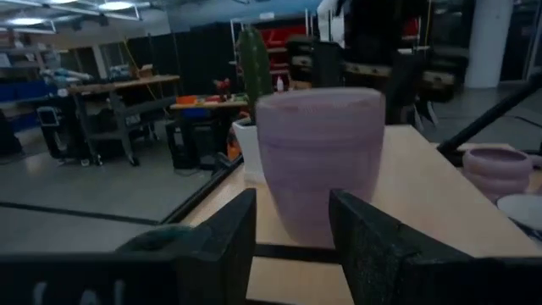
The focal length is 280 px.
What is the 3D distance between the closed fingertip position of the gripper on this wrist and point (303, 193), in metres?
0.070

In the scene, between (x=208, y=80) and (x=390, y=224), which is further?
(x=208, y=80)

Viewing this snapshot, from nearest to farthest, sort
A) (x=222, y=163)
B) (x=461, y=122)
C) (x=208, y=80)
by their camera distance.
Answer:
(x=222, y=163) < (x=461, y=122) < (x=208, y=80)

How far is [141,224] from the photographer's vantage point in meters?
2.124

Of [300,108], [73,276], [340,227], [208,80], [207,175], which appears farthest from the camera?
[208,80]

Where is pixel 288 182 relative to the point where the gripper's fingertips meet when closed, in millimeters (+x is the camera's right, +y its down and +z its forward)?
(0, -1, 69)

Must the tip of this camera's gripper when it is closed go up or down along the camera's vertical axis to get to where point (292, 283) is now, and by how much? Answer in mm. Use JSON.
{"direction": "down", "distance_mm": 60}

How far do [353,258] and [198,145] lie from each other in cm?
310.6

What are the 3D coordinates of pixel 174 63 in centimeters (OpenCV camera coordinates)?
(-156.9, -147.5, 438.3)

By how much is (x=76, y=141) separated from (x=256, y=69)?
3829 mm

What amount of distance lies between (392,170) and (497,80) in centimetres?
549.8

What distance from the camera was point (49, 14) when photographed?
456.7cm

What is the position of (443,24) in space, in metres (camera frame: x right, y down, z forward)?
(2.701, -2.058, 4.294)

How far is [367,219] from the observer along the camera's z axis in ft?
0.254

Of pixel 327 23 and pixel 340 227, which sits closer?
pixel 340 227

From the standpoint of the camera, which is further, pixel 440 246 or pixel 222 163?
pixel 222 163

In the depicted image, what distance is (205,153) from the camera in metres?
3.066

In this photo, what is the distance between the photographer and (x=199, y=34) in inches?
170.90

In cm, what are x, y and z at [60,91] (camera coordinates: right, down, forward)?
(-264.5, -79.8, 338.3)

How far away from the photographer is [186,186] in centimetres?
272.0

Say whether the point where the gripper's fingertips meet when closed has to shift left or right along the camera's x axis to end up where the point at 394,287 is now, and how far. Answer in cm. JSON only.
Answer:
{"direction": "right", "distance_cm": 1.8}

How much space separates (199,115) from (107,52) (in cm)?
282.2

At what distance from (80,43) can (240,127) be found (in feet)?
18.364

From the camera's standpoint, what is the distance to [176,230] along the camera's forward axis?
11.74 inches

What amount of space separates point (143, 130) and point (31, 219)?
6.399ft

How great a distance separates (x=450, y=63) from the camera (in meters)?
0.264

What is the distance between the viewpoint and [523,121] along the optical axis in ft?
11.192
